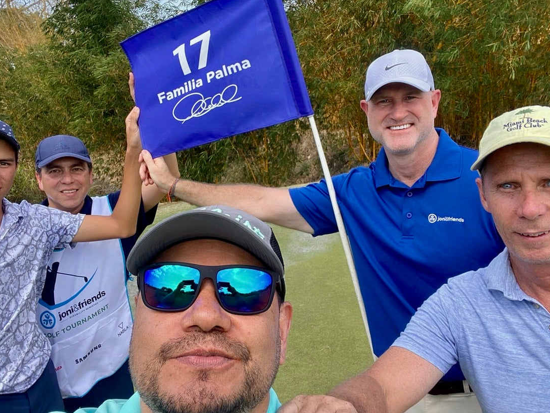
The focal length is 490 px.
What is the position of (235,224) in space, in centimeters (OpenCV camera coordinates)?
(-8, 3, 95)

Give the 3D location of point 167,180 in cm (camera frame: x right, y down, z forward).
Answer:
(-43, -10, 195)

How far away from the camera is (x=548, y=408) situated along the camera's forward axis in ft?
3.53

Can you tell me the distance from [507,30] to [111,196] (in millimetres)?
5182

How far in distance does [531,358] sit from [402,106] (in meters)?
0.85

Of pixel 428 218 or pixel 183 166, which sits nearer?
pixel 428 218

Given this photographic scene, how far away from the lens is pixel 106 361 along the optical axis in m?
1.81

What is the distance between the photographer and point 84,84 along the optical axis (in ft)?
23.7

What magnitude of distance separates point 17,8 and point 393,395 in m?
17.9

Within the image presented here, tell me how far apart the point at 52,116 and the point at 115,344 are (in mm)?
7484

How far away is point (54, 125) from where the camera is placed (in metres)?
8.61

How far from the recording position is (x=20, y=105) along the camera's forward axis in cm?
876

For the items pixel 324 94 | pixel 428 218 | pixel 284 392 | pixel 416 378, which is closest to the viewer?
pixel 416 378

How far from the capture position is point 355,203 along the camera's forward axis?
1680mm

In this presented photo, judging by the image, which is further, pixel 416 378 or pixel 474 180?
pixel 474 180

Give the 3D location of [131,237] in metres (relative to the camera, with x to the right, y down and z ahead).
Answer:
(-0.57, 0.12, 1.91)

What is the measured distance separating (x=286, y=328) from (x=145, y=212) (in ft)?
3.58

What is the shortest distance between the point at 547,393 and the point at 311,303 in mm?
2501

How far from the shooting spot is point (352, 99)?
6879 millimetres

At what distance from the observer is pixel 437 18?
5582 mm

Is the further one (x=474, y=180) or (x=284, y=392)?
(x=284, y=392)

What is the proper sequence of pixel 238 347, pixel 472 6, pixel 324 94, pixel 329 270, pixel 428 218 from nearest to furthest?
pixel 238 347
pixel 428 218
pixel 329 270
pixel 472 6
pixel 324 94

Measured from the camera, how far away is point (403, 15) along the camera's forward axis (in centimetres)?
612
